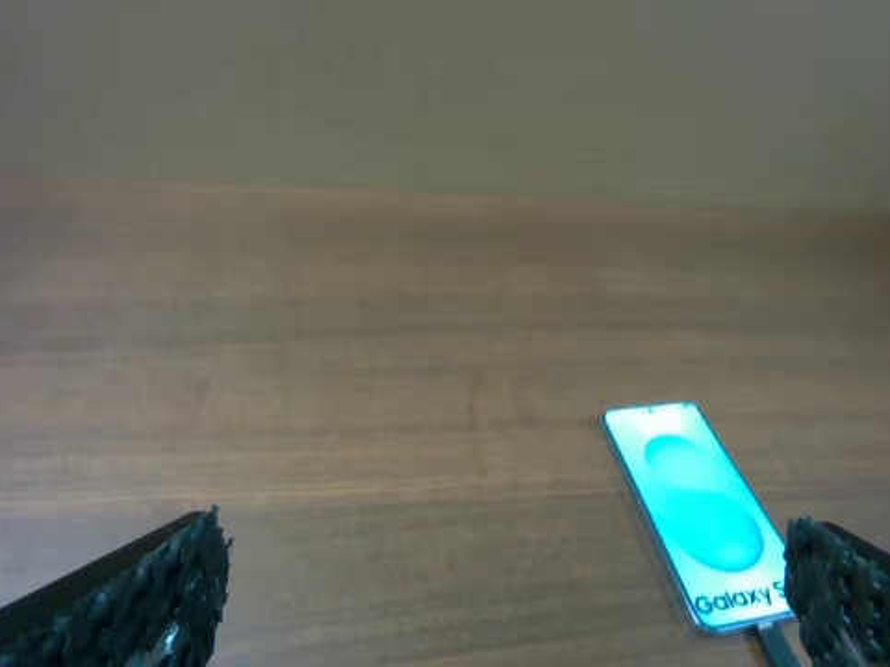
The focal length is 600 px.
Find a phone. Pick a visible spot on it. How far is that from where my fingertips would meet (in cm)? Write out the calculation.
Where the fingertips would meet: at (512, 547), depth ≈ 9.5 cm
Phone: at (722, 543), depth ≈ 32.2 cm
Ahead = object depth - fingertip depth = 32.2 - 9.5 = 22.7 cm
Right of the fingertips ≈ 11.0 cm
Down from the fingertips ≈ 7.8 cm
Total distance = √(ahead² + right² + down²) = √(22.7² + 11.0² + 7.8²) = 26.4 cm
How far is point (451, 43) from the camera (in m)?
0.55
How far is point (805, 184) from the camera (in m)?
0.71
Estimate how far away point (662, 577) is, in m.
0.31
